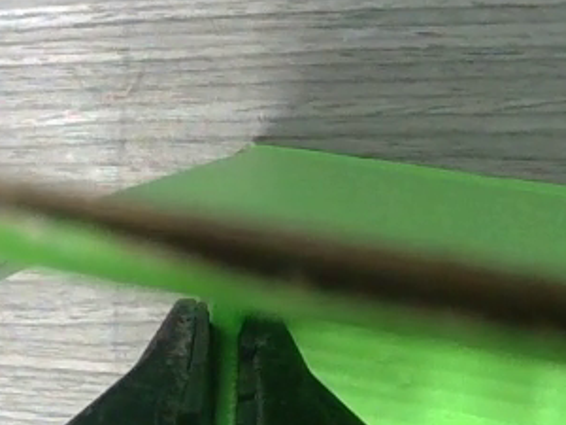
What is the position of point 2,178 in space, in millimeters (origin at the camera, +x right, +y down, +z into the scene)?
(-54, -6, 153)

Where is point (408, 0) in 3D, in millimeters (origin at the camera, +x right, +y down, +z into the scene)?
(20, -33, 132)

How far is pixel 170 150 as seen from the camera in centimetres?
14.6

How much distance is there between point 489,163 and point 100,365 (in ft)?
0.279

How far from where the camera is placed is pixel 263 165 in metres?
0.139

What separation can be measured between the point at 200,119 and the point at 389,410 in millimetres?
65

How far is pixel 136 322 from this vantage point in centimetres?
15.8

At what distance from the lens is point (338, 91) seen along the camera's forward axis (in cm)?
13.8

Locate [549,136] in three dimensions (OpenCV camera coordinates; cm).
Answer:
(4.3, -1.2, 13.5)

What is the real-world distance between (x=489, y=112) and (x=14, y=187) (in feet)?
0.285

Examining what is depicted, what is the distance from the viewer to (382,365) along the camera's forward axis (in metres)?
0.152

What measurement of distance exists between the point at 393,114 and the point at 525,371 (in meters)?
0.052

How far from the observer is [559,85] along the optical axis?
13.2 centimetres

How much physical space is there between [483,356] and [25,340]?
0.090 metres

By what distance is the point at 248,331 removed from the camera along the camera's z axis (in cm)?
12.6

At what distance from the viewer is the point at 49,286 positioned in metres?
0.159

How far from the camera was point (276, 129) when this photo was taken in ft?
0.465
